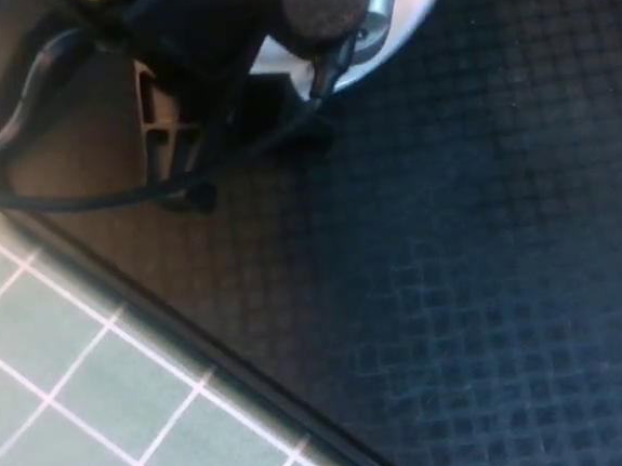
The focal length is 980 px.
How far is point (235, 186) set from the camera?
1.389 feet

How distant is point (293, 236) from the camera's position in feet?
1.351

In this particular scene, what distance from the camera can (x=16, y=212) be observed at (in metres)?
0.420

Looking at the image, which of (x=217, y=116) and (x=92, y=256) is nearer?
(x=217, y=116)

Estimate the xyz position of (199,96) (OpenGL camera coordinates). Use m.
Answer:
(-0.040, 0.049, -0.357)

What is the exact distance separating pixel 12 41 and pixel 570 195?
0.246 m

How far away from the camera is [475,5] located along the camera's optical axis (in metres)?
0.451

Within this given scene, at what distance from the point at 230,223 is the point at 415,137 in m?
0.088

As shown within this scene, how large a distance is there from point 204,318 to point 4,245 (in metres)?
0.096

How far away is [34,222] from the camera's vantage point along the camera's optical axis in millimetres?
416

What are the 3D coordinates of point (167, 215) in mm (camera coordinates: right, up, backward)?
(-62, 7, -419)

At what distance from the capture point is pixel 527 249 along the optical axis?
1.320 feet

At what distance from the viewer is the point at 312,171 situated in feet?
1.388

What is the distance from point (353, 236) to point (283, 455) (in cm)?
9.6

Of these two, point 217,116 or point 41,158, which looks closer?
point 217,116

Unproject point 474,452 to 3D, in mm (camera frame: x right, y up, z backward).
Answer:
(62, -83, -370)

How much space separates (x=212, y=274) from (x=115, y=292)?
42 millimetres

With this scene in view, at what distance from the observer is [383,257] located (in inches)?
15.94

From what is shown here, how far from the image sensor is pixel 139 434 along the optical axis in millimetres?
384

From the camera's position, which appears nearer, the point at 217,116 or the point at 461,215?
the point at 217,116

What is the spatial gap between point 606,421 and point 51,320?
22.5 cm
